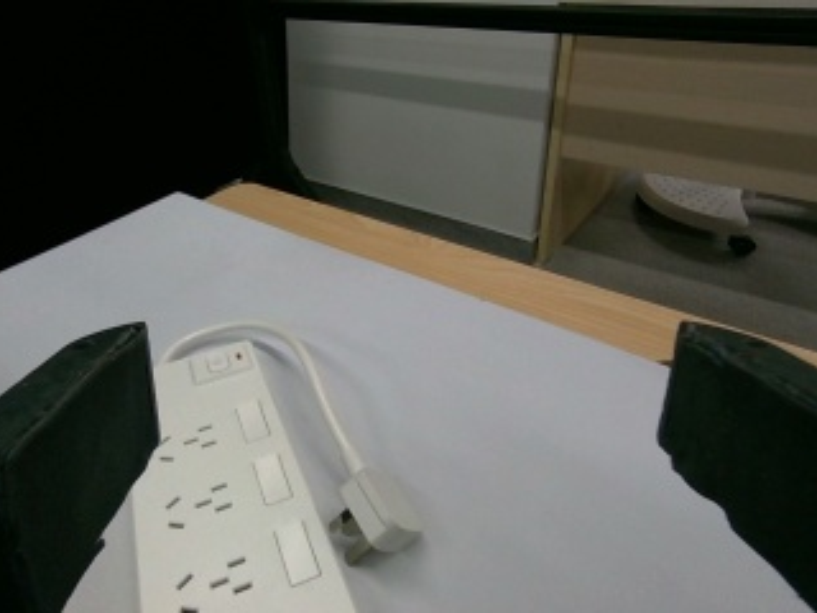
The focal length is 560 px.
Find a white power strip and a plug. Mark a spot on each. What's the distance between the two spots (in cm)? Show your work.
White power strip: pixel (233, 547), depth: about 25.4 cm
Plug: pixel (376, 519), depth: about 25.1 cm
Gap in the image plane: about 6.7 cm
Depth gap = 25.4 - 25.1 = 0.3 cm
Straight-line distance = sqrt(gap in the image plane^2 + depth gap^2) = sqrt(6.7^2 + 0.3^2) = 6.7 cm
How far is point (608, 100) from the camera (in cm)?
133.1
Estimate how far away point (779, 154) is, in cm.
119.1
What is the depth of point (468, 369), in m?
0.376
